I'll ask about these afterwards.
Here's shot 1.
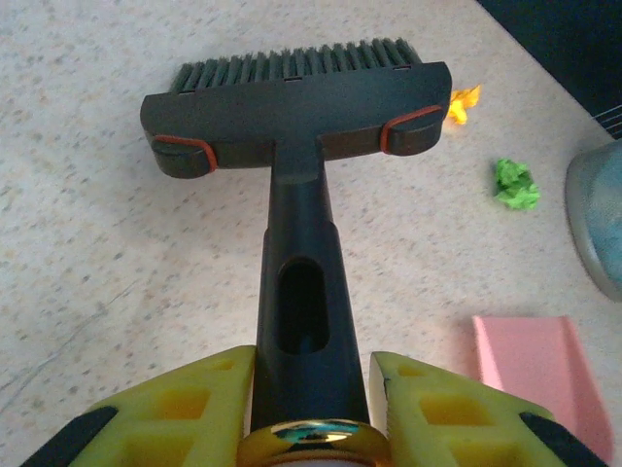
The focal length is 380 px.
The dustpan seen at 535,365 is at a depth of 35.2 cm.
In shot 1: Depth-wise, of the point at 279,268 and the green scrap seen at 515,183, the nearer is the point at 279,268.
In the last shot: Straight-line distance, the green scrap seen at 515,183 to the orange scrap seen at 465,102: 9.5 cm.
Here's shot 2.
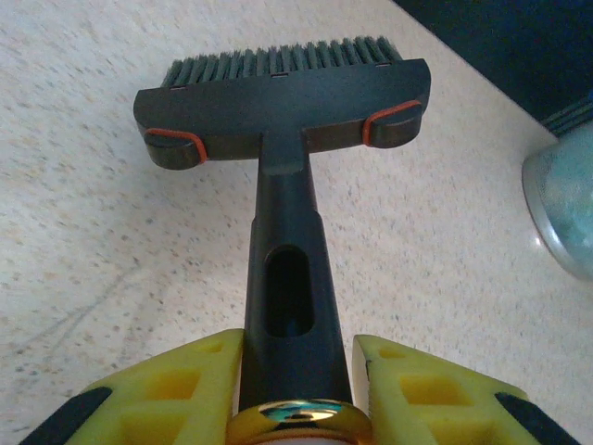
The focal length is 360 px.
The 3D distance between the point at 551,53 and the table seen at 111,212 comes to 63.7 cm.
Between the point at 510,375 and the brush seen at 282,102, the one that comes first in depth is the brush seen at 282,102.
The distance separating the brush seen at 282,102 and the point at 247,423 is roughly 12.3 cm.
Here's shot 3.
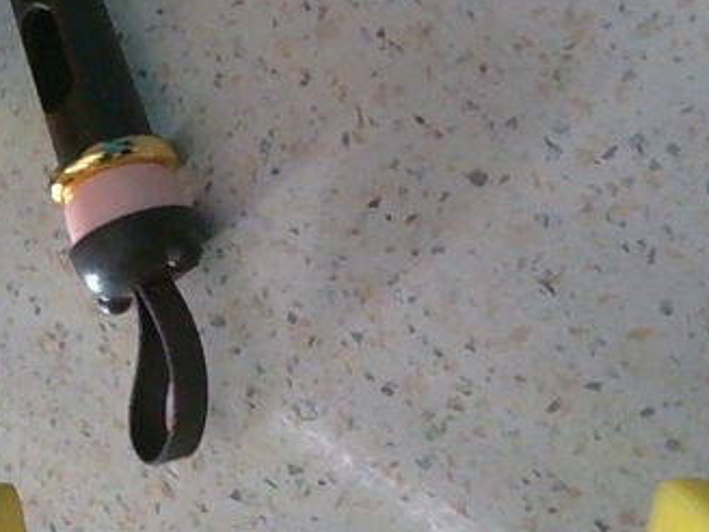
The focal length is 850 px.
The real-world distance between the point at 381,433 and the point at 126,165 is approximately 7.8 cm.
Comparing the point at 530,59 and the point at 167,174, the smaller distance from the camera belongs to the point at 530,59.
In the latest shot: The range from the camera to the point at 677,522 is 8.9 cm.
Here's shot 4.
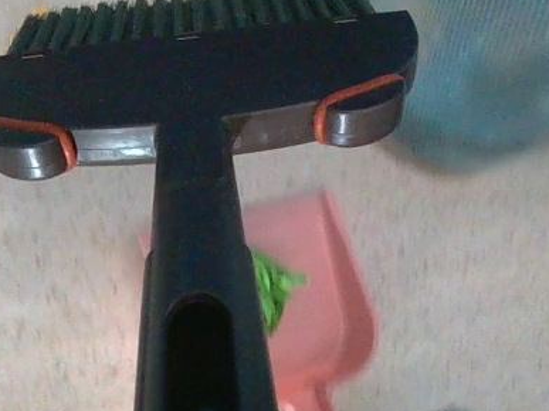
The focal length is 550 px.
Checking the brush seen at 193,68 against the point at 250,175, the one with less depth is the brush seen at 193,68.
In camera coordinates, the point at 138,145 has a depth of 14.9 cm.
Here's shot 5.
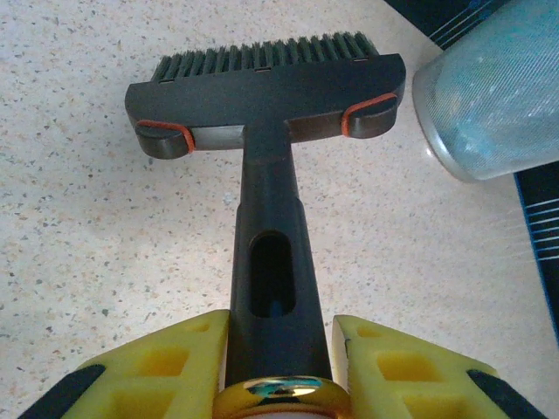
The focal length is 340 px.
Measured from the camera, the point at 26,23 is 21.9 cm away.
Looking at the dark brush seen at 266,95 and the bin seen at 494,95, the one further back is the bin.
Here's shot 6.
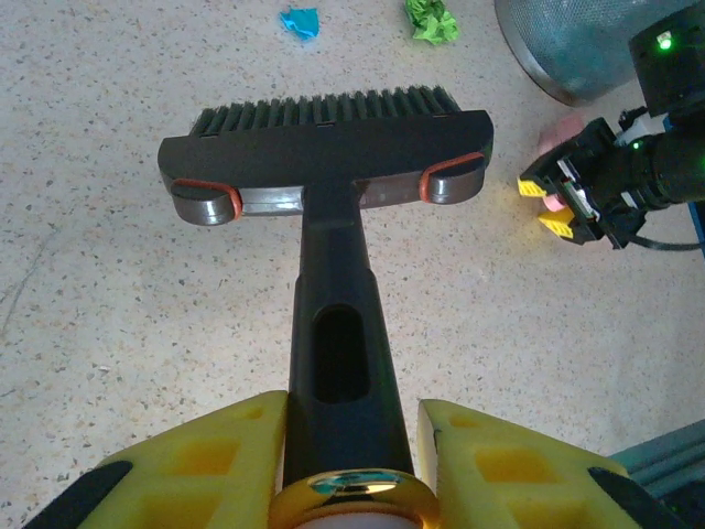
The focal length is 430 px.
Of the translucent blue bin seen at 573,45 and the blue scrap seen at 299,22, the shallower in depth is the blue scrap.
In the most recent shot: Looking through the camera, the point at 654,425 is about 47.4 cm away.
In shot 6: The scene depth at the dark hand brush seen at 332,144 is 16.2 cm.
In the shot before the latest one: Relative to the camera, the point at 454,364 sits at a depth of 6.5 cm.
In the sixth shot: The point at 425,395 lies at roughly 34.4 cm from the camera.
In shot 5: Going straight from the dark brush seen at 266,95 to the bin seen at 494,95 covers 40.8 cm.
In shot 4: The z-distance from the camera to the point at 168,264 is 10.6 cm.
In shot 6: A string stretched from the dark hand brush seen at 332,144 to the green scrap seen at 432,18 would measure 32.6 cm.
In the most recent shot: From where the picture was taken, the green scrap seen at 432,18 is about 41.1 cm away.
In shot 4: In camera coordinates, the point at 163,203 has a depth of 12.0 cm.
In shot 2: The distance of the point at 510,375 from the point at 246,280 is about 30.0 cm.
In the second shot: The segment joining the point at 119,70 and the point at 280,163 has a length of 19.7 cm.
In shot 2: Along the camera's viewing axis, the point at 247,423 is 6.6 cm out.
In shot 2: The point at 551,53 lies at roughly 53.4 cm from the camera.
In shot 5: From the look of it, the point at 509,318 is 50.4 cm from the camera.
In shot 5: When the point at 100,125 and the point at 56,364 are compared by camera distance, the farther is the point at 100,125.
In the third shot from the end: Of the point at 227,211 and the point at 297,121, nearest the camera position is the point at 227,211.
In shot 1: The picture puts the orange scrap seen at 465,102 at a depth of 37.5 cm.
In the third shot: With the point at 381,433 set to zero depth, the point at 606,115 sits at -2.4 cm.
